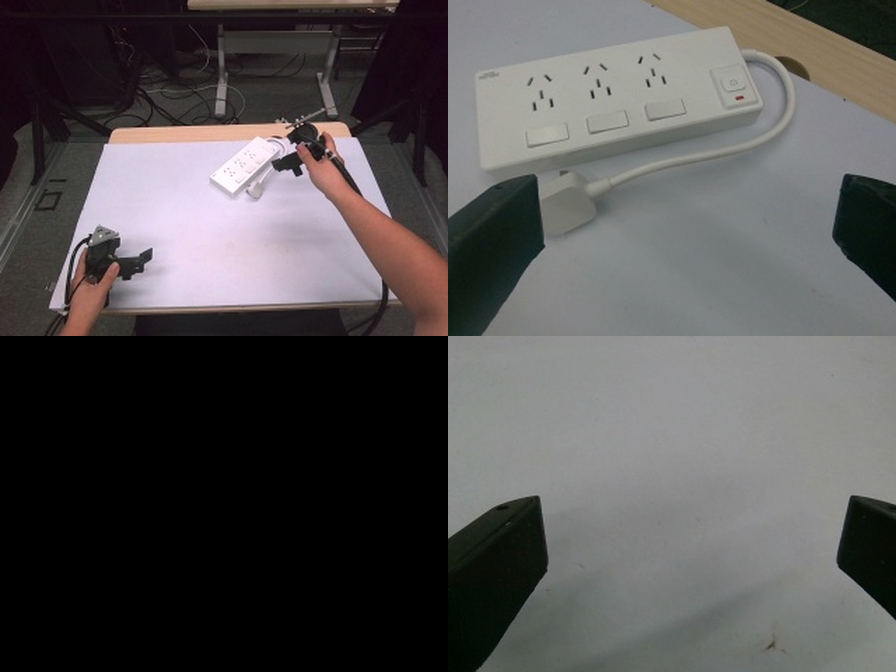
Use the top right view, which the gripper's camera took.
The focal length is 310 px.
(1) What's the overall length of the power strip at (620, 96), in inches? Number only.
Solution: 8.3
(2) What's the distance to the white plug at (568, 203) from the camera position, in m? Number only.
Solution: 0.199
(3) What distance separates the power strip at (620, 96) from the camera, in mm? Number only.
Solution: 235
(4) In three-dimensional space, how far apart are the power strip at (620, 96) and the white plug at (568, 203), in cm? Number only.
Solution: 9.1
